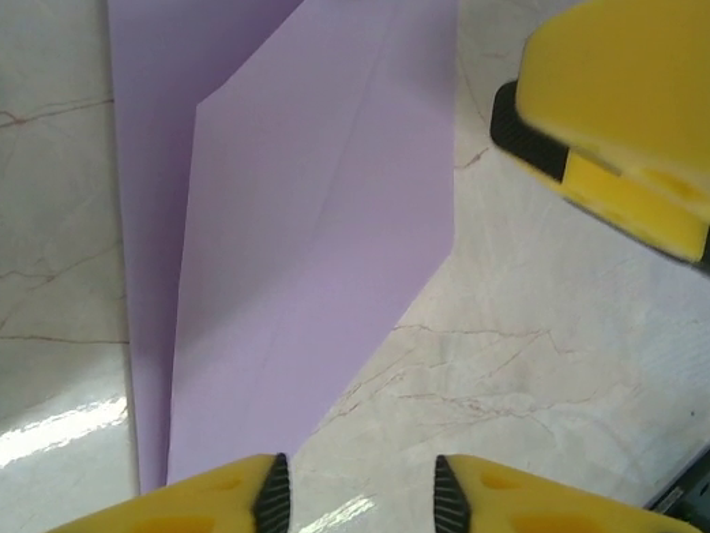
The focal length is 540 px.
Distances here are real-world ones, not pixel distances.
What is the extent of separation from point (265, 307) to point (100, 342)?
0.039 meters

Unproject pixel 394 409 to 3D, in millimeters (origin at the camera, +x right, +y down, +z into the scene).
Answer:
(13, 47, 173)

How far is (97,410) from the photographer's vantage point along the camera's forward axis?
0.114m

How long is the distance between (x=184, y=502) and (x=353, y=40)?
0.113 meters

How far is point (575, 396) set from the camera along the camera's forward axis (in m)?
0.251

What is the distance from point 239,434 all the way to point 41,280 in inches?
2.44

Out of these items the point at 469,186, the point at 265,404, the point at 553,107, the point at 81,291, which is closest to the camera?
the point at 553,107

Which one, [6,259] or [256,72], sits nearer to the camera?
[6,259]

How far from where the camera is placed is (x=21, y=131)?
96 millimetres

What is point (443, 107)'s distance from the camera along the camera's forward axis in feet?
0.526

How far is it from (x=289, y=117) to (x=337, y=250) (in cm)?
3.7

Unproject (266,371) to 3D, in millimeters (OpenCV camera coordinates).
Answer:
(-23, 28, 140)

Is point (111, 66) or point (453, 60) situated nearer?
point (111, 66)

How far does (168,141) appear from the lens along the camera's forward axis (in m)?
0.113

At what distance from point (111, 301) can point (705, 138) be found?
10.8cm

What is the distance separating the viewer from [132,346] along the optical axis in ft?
0.383

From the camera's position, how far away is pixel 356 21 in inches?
5.35

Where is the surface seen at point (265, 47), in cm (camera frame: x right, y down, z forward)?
(-2.0, -5.0, 12.2)

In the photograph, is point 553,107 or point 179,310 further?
point 179,310

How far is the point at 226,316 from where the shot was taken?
12.9cm

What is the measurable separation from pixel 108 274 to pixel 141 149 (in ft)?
0.088

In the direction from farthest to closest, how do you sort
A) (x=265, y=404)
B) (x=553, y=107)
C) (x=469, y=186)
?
(x=469, y=186), (x=265, y=404), (x=553, y=107)

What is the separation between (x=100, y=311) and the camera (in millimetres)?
111
